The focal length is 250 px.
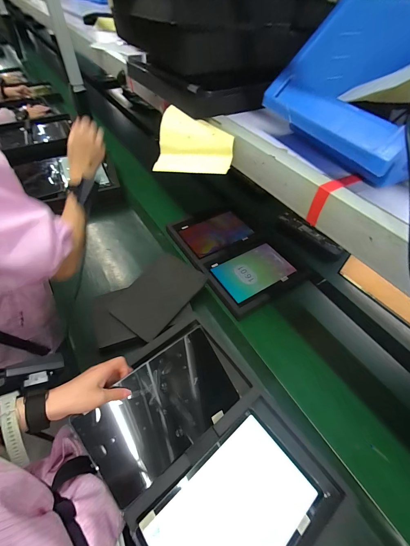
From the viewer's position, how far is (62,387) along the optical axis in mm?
353

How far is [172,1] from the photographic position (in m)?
0.286

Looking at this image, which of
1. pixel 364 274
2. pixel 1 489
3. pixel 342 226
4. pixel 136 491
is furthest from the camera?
pixel 364 274

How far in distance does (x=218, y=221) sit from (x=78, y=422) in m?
0.746

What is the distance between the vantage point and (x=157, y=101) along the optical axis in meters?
0.595

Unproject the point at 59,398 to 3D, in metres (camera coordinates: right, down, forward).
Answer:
(-0.199, 0.172, 0.339)

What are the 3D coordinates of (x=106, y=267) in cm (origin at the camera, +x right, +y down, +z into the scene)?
(-31.7, -1.9, 80.2)

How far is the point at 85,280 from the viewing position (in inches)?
28.61

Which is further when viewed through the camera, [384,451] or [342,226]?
[384,451]

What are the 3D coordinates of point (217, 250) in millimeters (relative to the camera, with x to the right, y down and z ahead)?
(42, -76, 829)

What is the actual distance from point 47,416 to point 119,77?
2.492 ft

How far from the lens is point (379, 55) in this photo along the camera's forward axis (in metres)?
0.339

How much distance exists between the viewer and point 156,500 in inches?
15.16

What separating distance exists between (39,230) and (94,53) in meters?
0.589

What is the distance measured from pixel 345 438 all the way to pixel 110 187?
40.79 inches

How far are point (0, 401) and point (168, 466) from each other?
0.271m

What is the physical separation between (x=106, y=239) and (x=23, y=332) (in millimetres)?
394

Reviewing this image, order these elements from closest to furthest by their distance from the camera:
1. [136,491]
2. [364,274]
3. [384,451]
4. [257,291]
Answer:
[136,491] < [384,451] < [364,274] < [257,291]

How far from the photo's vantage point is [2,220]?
0.366 metres

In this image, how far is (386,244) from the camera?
25.1 centimetres

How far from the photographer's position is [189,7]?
28.9 cm

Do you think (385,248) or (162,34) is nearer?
(385,248)

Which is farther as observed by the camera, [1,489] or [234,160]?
[234,160]
